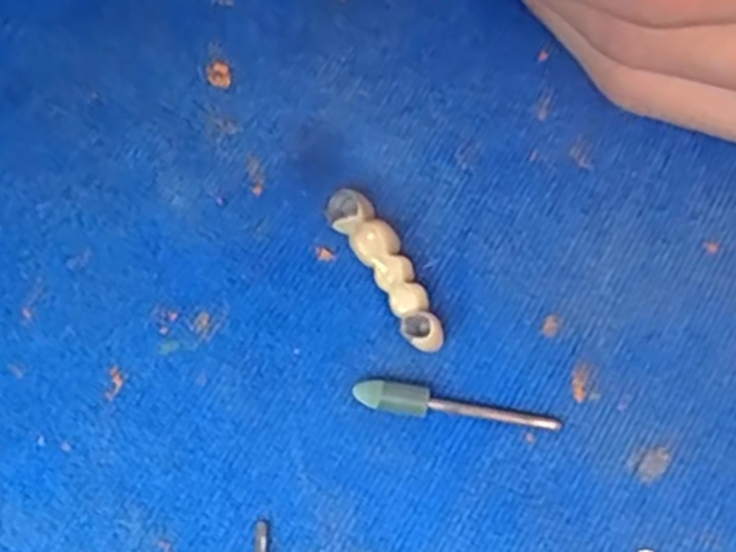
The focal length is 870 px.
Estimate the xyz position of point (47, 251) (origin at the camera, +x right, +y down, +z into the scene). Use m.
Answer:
(-0.067, -0.005, 0.182)

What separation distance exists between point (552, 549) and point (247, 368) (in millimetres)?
70

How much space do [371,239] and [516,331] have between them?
0.117 feet

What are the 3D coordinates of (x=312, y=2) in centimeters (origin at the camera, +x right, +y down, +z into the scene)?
(-1.3, -6.2, 20.2)

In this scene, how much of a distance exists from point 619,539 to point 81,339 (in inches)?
4.50

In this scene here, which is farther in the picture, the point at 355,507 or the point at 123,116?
the point at 123,116

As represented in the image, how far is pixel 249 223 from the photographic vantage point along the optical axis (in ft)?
0.606

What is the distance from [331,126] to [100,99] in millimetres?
51

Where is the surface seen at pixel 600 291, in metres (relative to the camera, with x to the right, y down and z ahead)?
(0.049, 0.003, 0.182)

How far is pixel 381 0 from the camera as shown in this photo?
0.662 feet

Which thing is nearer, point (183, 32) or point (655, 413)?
point (655, 413)

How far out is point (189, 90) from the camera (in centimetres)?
19.4

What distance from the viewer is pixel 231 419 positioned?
0.172 meters

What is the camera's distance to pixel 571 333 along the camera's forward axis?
0.179 metres

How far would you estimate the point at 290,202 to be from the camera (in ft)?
0.610

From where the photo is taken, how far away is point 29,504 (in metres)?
0.166

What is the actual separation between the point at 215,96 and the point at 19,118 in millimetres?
43

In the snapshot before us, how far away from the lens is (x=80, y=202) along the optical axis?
185 mm

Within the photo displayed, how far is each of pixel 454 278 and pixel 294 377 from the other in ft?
0.128

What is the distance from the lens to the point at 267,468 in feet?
0.554

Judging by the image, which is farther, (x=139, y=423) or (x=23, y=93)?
(x=23, y=93)
